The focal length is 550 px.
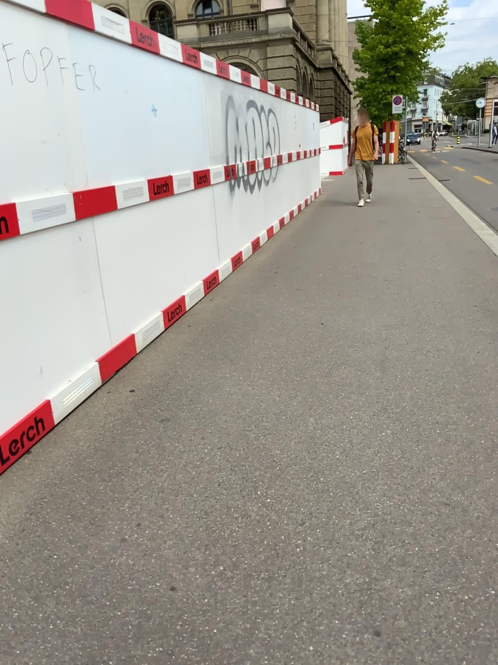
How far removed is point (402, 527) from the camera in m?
2.02

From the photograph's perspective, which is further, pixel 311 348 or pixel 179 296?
pixel 179 296

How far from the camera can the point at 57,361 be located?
2875 mm

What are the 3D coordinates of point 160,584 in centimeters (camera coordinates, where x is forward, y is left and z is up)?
(179, 29, -82)

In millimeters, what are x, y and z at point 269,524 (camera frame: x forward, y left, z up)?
(2053, -74, -723)

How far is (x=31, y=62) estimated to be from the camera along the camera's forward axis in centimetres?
261

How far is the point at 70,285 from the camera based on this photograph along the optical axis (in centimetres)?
298

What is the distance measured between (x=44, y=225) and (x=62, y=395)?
2.87 ft

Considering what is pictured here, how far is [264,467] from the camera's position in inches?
94.8

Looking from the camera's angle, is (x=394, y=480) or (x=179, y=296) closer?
(x=394, y=480)

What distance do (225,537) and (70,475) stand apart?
0.81m

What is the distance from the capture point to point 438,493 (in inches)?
86.7

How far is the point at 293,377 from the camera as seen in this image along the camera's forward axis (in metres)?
3.32

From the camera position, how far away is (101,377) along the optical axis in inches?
130

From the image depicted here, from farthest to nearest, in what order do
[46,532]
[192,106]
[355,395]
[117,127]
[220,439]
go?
[192,106], [117,127], [355,395], [220,439], [46,532]

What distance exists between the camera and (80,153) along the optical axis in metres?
3.04

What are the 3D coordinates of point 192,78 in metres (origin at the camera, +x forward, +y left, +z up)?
(4.71, 0.50, 2.16)

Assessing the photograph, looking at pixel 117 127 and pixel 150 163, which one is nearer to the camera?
pixel 117 127

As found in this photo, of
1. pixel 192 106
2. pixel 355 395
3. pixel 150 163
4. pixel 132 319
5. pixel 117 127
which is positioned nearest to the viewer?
pixel 355 395

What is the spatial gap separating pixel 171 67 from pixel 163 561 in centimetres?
374

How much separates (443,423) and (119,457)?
1.58 metres

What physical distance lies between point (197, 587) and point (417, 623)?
68cm

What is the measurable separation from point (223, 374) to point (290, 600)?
5.92ft
